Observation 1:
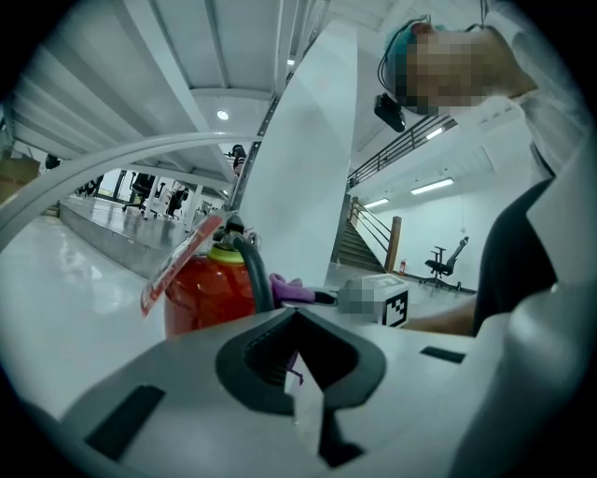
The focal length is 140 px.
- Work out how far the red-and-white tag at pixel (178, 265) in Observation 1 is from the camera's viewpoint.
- About 104 millimeters.
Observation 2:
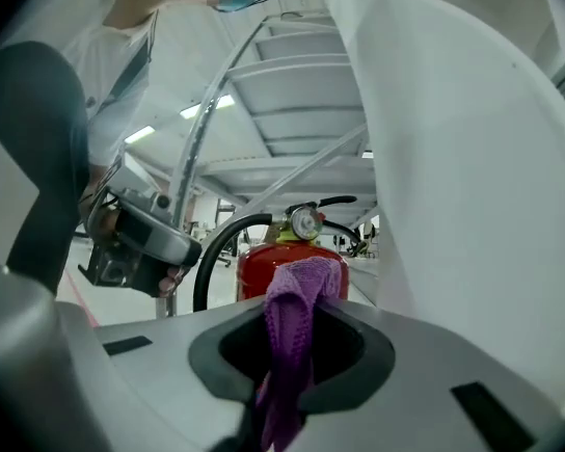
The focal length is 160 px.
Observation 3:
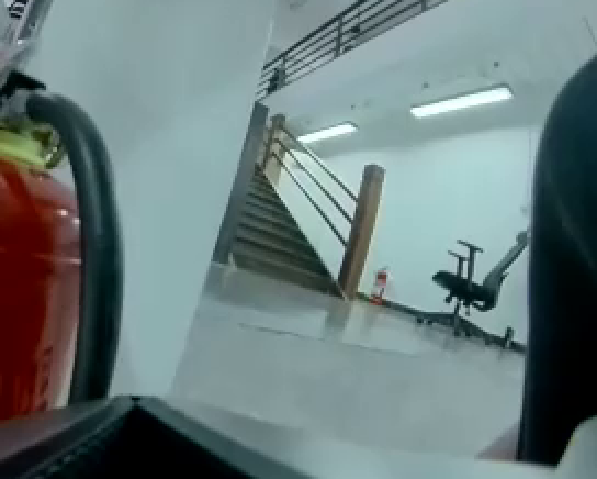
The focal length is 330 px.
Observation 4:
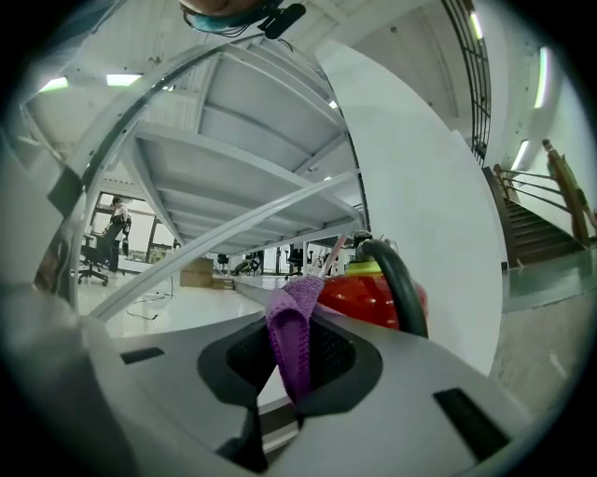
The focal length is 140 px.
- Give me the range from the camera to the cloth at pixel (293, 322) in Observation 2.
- About 86 millimeters.
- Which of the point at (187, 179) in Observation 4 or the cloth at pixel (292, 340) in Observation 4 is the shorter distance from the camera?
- The cloth at pixel (292, 340) in Observation 4.
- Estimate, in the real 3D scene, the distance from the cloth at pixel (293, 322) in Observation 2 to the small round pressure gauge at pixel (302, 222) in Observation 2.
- About 94 millimeters.
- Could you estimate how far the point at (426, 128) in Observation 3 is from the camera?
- About 4336 millimeters.
